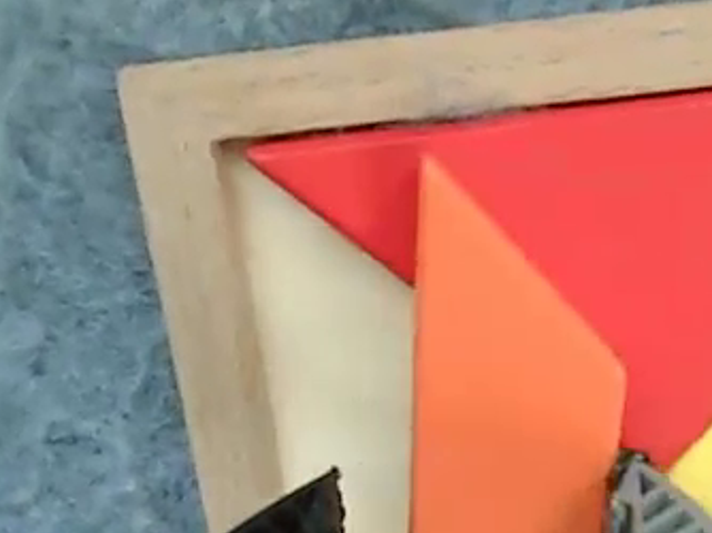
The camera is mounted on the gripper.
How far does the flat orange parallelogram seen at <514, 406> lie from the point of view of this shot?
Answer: 0.119 m.
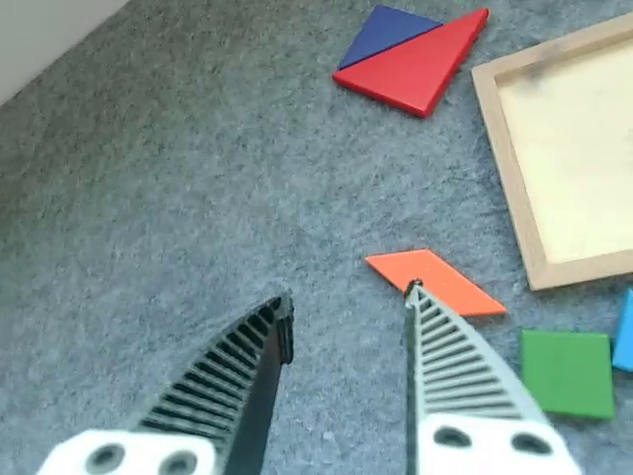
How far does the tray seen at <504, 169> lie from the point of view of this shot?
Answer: 0.225 m.
